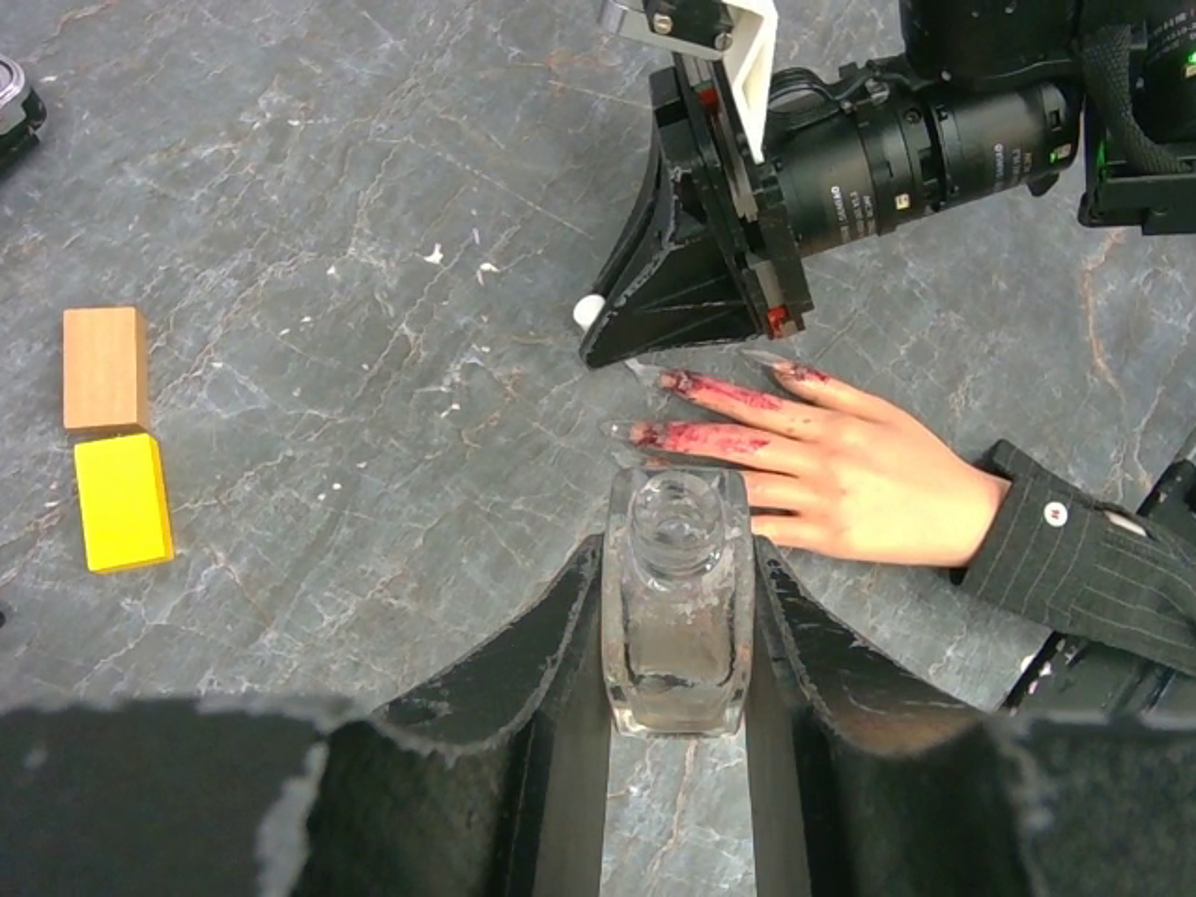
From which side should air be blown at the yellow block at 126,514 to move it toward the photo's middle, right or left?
Left.
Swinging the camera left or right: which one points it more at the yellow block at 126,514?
Left.
